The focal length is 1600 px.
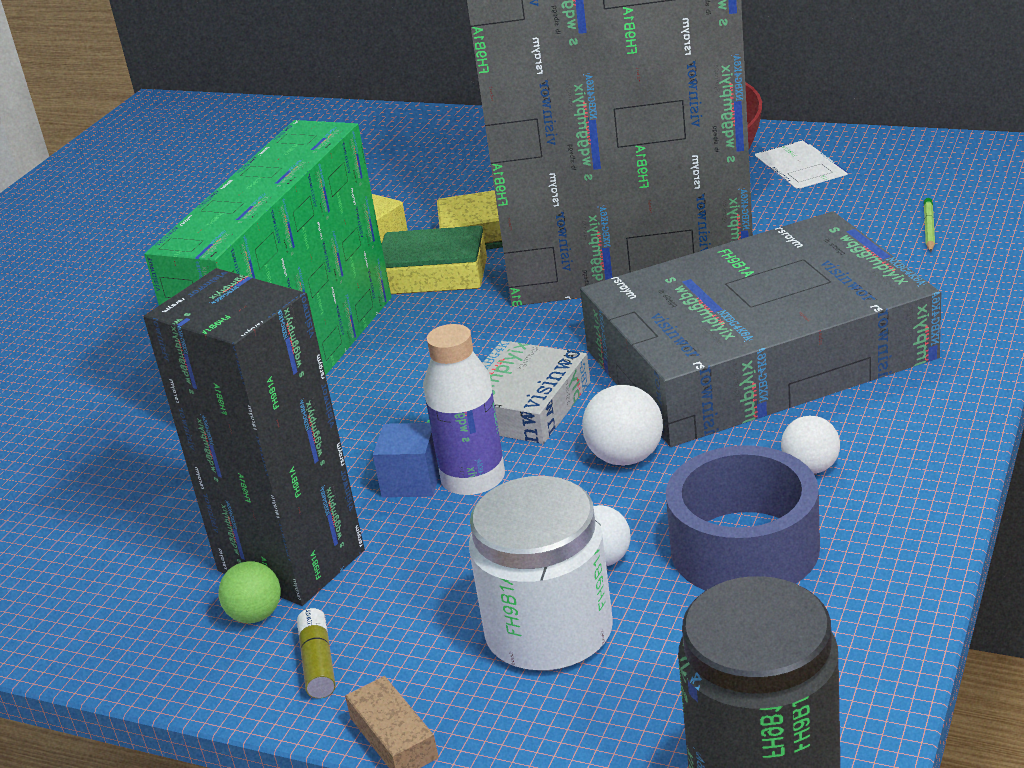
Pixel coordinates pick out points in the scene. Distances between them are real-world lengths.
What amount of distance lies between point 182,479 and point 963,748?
38.29 inches

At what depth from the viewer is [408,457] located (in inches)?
44.02

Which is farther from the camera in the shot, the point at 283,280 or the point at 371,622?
the point at 283,280

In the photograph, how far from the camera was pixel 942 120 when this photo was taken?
4.981ft

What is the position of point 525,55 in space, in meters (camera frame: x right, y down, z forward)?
(0.010, -0.251, 1.223)

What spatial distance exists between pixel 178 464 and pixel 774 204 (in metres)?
0.583

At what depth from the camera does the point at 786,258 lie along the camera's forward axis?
48.66 inches

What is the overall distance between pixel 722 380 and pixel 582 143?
247 mm

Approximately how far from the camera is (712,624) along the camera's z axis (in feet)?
2.662

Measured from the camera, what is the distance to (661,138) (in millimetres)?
1264

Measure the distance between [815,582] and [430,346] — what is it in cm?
29.8

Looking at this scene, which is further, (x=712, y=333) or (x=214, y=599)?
(x=712, y=333)

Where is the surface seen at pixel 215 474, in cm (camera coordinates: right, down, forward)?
(-19.1, 5.8, 102.9)

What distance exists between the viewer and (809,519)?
3.264 feet

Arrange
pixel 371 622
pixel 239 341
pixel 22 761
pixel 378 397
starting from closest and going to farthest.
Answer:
pixel 239 341, pixel 371 622, pixel 378 397, pixel 22 761

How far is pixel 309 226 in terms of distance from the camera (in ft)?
4.064

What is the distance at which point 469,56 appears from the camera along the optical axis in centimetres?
168.0
